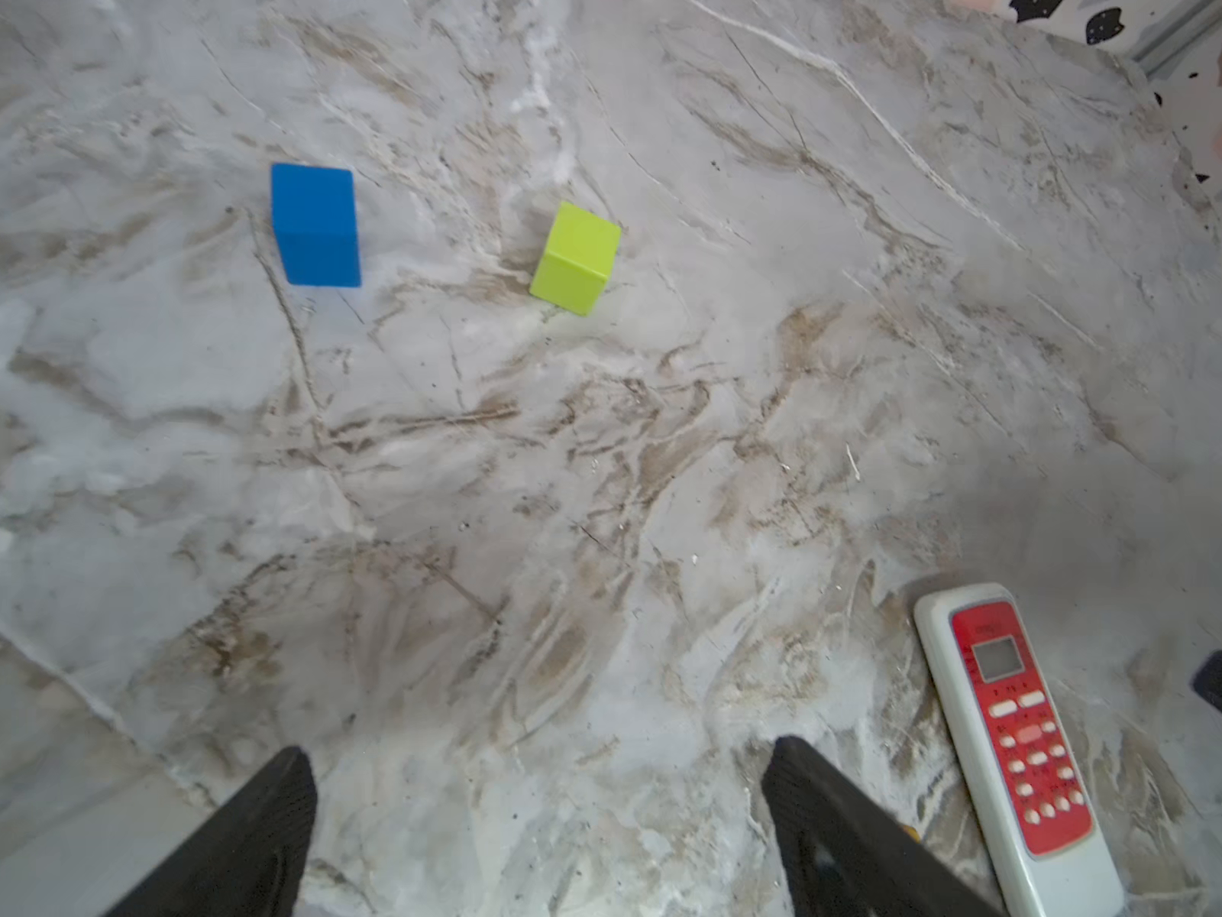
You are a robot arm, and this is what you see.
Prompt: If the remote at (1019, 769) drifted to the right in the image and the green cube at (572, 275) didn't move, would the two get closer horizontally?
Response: no

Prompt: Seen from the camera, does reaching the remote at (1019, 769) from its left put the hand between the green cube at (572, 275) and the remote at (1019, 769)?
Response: yes

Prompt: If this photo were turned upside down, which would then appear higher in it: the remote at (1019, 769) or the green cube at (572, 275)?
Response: the remote

